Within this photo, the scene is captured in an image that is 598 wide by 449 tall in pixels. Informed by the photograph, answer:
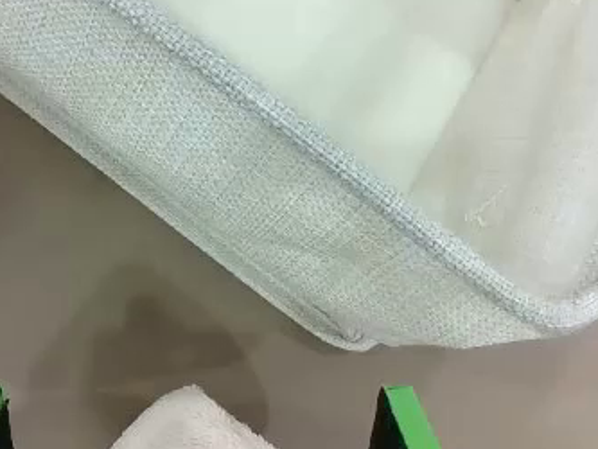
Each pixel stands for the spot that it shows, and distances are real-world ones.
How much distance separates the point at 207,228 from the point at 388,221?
0.093 metres

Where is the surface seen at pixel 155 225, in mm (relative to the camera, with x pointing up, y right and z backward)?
(0, -54, -243)

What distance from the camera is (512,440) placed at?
0.286m

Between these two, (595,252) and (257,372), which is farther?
(257,372)

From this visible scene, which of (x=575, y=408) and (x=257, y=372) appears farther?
(x=575, y=408)

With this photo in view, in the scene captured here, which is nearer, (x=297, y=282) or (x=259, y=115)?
(x=259, y=115)

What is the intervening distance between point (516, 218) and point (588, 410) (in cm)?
15.2

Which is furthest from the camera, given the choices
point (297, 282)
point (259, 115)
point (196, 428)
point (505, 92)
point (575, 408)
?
point (575, 408)

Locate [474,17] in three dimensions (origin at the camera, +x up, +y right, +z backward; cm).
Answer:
(10.0, 8.8, -30.3)

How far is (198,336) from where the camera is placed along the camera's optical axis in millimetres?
245

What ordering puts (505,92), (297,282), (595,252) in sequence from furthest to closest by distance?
1. (505,92)
2. (297,282)
3. (595,252)

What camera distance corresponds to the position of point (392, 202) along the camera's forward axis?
0.136 meters

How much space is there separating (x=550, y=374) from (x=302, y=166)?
8.41 inches

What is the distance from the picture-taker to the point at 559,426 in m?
0.295

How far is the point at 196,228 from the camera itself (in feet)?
0.757

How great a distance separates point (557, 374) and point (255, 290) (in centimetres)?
15.7

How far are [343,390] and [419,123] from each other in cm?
11.9

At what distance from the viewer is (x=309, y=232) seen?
0.551 feet

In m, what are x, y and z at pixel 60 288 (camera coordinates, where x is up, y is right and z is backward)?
(-0.024, -0.087, -0.230)

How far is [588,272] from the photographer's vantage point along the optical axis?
16.9cm

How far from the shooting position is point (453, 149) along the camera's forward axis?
10.65 inches

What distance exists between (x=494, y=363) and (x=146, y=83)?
209mm

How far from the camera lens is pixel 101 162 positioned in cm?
22.7
